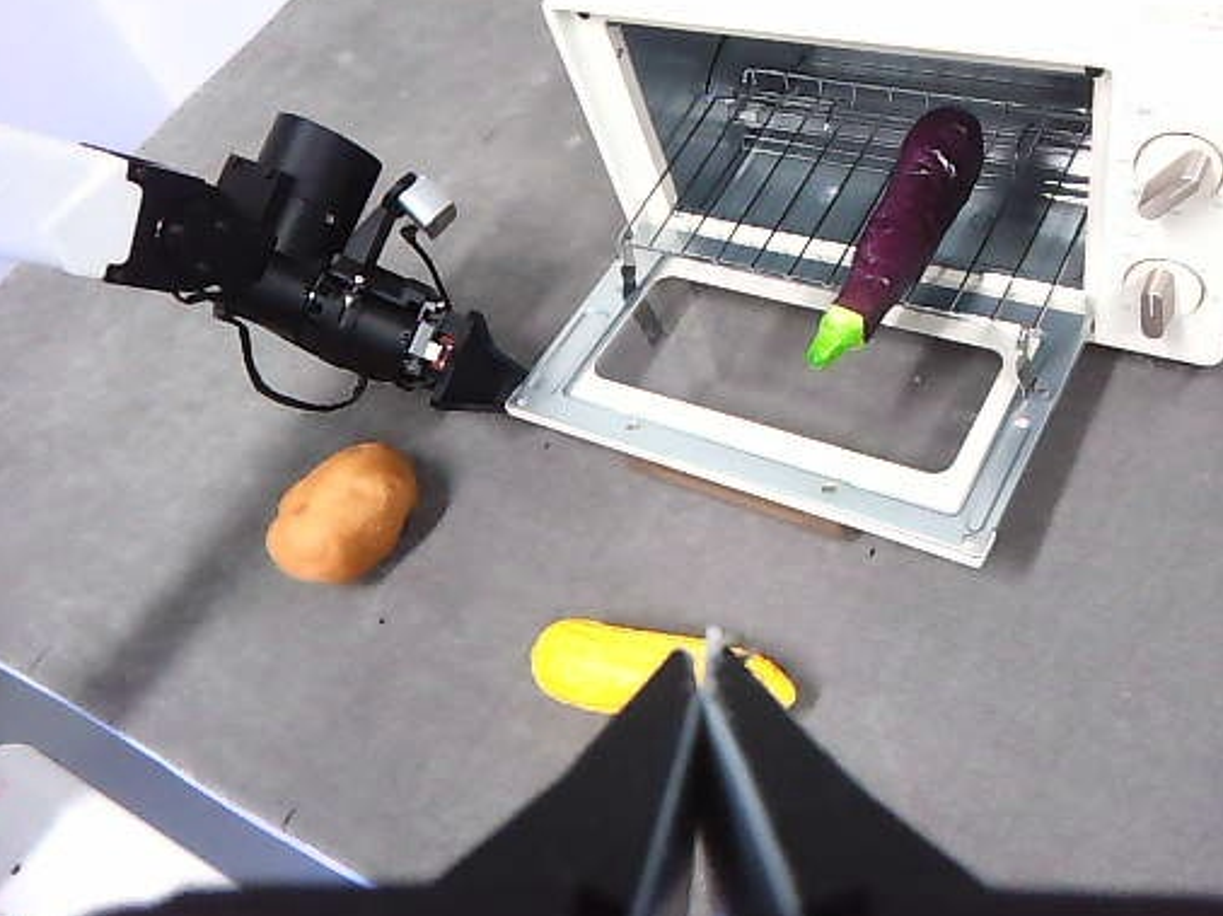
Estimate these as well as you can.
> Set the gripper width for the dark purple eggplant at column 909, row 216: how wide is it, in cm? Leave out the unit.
3.9
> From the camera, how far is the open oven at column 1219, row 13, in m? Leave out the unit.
0.443
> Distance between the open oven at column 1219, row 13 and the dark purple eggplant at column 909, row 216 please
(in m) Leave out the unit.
0.159
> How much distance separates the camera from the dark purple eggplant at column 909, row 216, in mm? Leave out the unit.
546
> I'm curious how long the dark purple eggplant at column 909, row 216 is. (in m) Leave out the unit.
0.142
